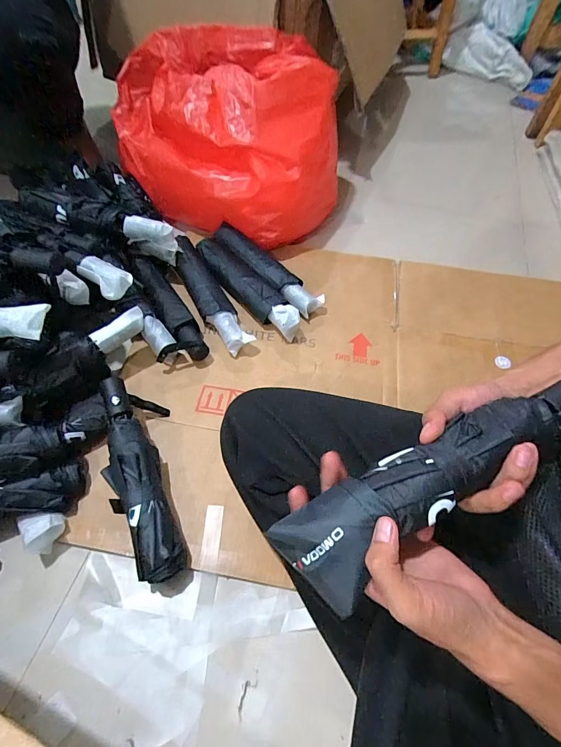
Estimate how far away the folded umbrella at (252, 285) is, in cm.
71.6
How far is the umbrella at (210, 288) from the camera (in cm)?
71.0
